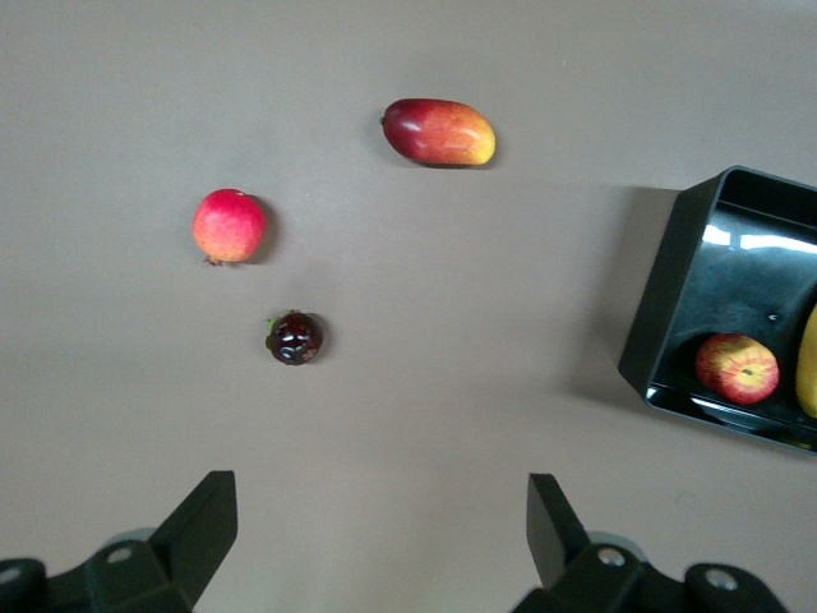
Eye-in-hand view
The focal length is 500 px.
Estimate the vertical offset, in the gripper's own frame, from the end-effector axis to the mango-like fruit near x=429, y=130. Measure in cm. 22 cm up
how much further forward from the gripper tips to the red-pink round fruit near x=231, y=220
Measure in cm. 36 cm
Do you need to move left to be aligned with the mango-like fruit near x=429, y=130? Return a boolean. false
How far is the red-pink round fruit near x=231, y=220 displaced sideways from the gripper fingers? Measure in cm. 18 cm left
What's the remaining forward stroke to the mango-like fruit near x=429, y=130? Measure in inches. 14 in
